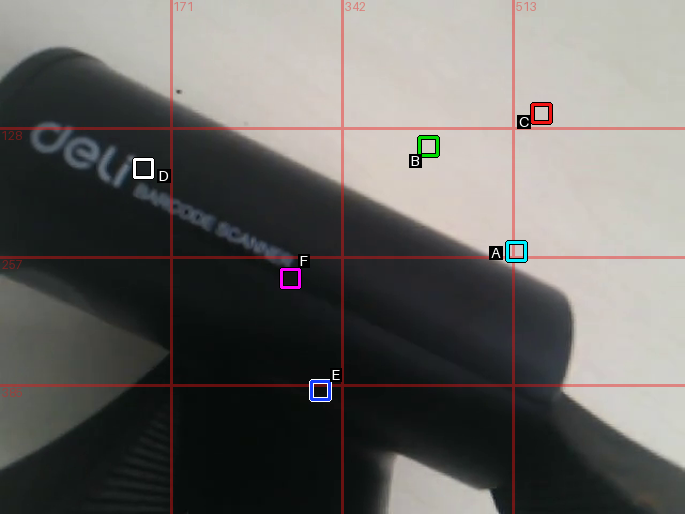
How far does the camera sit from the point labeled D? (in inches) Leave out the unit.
3.4
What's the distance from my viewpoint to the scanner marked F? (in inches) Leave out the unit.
3.4
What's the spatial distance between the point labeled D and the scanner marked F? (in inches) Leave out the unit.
1.2
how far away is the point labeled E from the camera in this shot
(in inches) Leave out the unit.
3.5
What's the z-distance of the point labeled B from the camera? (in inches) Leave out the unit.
6.5
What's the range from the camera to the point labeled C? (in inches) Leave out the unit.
6.9
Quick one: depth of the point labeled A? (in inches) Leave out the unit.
6.4
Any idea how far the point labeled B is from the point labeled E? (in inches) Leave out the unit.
3.9
